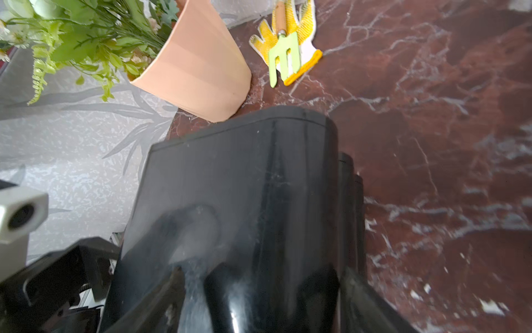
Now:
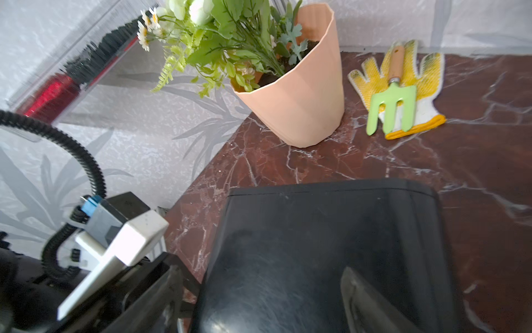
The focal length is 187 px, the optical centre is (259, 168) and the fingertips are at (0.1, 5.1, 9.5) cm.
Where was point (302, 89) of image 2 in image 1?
[190, 59]
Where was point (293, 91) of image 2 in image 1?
[181, 63]
